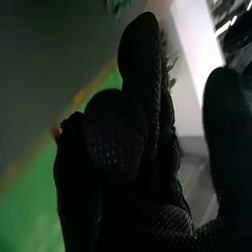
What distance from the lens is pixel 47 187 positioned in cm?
116.1

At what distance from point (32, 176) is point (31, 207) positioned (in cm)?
15.6

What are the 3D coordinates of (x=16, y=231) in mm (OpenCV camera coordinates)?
(-945, 509, 1076)

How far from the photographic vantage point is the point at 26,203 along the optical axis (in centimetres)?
110.3

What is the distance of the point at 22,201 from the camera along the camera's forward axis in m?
1.096

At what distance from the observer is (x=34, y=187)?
1.125m

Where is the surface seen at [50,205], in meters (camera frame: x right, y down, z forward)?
(-0.713, 0.417, 1.165)

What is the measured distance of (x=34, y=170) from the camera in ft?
3.687

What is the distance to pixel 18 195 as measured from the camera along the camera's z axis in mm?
1086

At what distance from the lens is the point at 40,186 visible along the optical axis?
1.142 m

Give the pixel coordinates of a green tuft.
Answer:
(115,6)

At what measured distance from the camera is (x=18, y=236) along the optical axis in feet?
3.545
